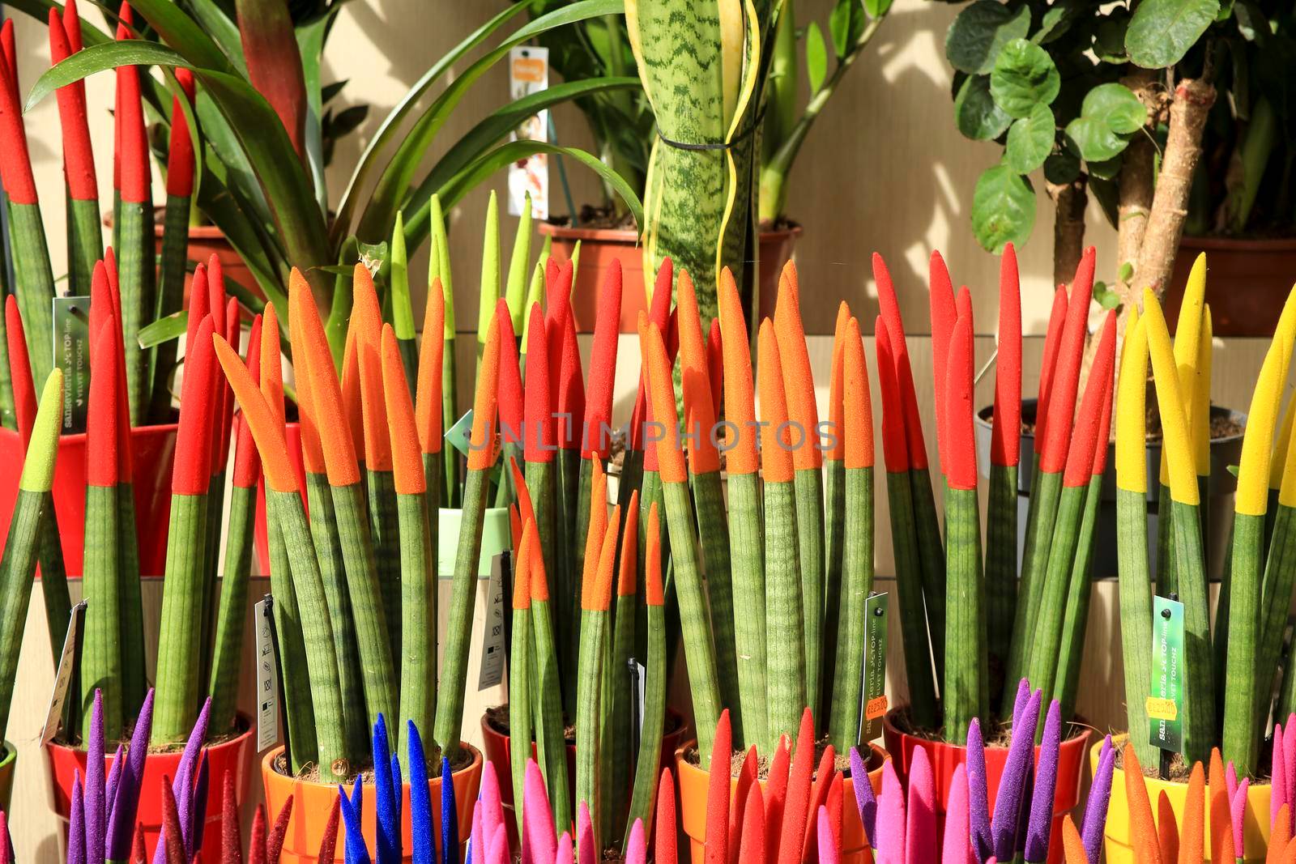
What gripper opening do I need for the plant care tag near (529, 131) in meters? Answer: 0.03
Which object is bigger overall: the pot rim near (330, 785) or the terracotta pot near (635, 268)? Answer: terracotta pot
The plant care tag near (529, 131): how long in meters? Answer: 0.13
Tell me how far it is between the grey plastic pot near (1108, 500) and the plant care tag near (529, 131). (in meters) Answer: 0.54
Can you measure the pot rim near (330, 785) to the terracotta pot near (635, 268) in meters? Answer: 0.68
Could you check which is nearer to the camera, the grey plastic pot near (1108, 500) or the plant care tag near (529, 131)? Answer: grey plastic pot
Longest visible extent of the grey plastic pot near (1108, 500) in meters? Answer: 0.16
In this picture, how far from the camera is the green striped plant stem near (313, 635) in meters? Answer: 0.88
